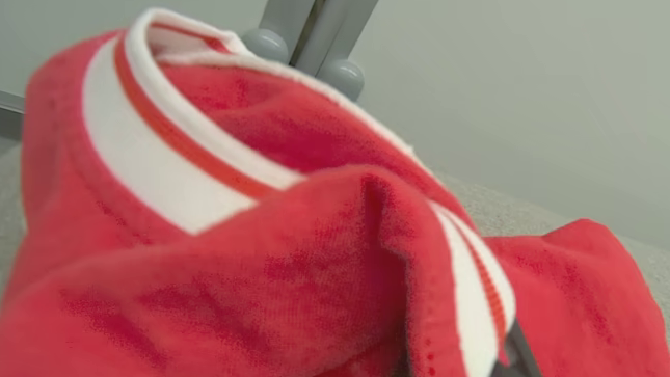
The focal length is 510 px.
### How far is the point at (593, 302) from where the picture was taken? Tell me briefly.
The camera sees the point at (593, 302) at a depth of 7.0 in.

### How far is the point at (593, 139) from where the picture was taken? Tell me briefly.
The camera sees the point at (593, 139) at a depth of 21.7 in.

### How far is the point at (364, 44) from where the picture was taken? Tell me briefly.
The camera sees the point at (364, 44) at a depth of 18.9 in.

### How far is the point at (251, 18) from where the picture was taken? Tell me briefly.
The camera sees the point at (251, 18) at a depth of 18.4 in.

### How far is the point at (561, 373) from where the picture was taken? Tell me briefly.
The camera sees the point at (561, 373) at a depth of 6.4 in.

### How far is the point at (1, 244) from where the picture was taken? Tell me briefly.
The camera sees the point at (1, 244) at a depth of 7.0 in.

